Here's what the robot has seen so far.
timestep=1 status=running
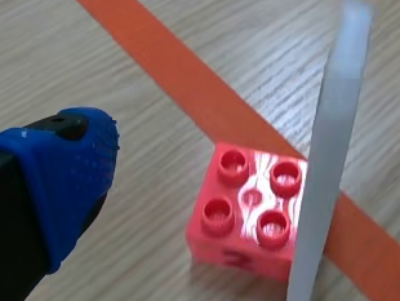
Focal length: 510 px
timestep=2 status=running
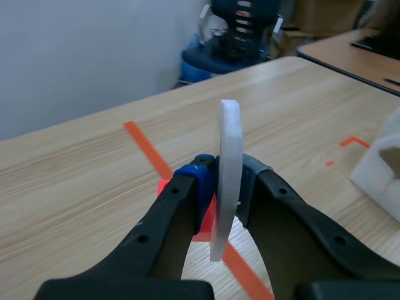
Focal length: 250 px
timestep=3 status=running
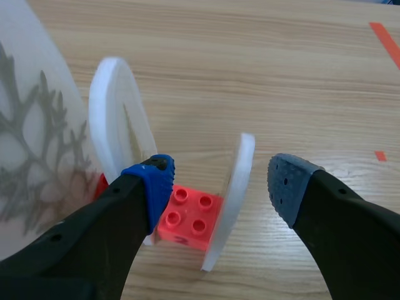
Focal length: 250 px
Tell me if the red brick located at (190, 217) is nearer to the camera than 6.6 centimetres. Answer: No.
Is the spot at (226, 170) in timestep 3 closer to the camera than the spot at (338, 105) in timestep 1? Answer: No.
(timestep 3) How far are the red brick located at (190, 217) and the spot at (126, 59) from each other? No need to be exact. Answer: 19 centimetres.
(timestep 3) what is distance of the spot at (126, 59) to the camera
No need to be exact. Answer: 26 centimetres.
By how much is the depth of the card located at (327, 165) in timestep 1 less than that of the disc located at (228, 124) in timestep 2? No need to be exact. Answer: 3 centimetres.
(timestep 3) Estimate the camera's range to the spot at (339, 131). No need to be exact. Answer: 22 centimetres.
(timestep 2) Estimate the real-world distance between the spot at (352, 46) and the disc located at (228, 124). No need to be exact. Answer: 87 centimetres.
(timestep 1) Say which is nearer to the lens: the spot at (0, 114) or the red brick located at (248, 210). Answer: The red brick located at (248, 210).
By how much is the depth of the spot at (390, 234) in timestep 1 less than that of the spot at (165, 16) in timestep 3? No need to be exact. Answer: 15 centimetres.
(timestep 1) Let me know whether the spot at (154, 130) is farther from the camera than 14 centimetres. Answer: Yes.
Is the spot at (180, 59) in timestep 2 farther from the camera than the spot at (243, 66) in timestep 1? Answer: Yes.
